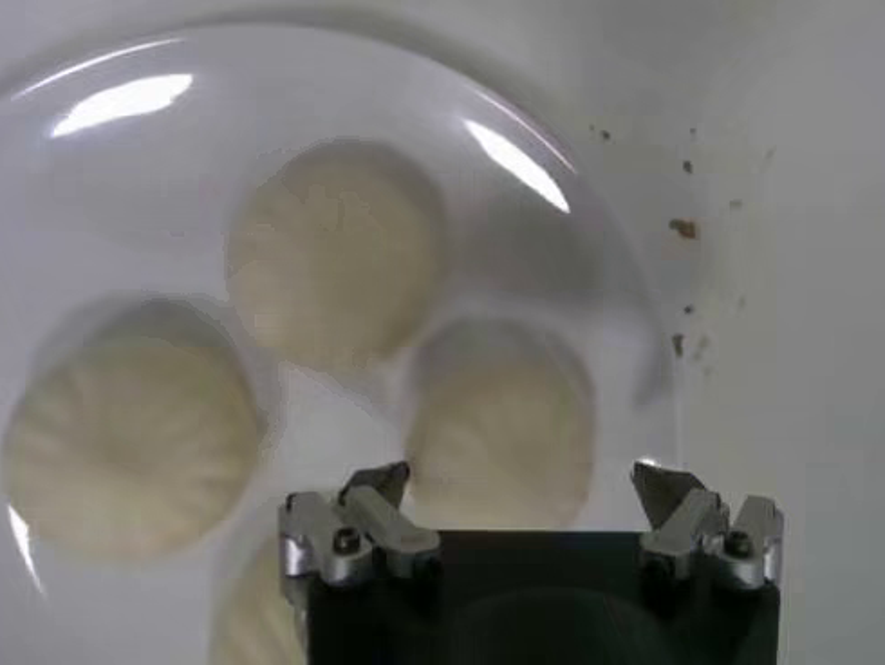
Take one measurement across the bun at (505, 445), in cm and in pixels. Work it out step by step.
Physical size: about 8.1 cm
Endpoints: (407, 445), (591, 445)
Size in pixels = 591 - 407 = 184 px
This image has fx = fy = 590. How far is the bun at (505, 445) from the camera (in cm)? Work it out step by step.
Depth = focal length * physical size / size in pixels = 590 * 8.1 / 184 = 26.0 cm
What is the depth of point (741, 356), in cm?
28.4
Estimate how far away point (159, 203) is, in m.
0.224
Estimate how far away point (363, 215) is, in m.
0.238
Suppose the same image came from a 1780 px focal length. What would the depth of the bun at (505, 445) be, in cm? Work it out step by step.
Depth = focal length * physical size / size in pixels = 1780 * 8.1 / 184 = 78.4 cm
